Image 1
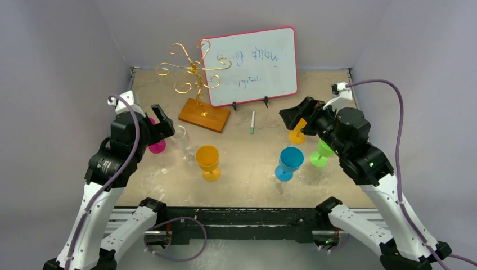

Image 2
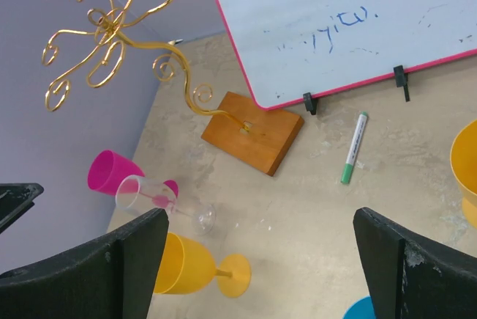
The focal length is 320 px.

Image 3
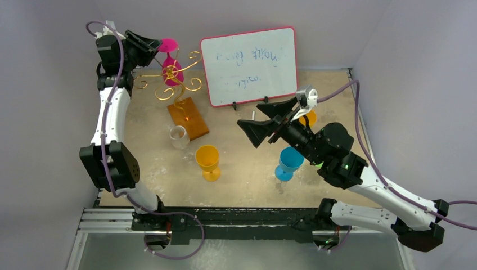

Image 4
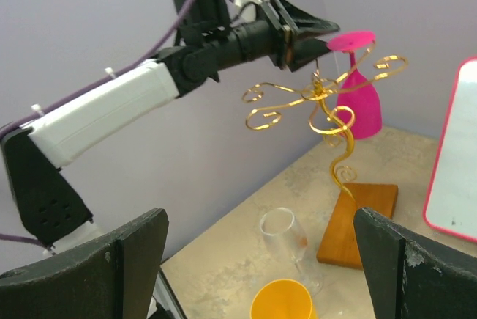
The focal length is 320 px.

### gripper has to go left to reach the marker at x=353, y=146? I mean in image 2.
no

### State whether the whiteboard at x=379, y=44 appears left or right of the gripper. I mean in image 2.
right

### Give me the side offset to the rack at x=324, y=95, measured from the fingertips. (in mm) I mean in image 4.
right by 93 mm

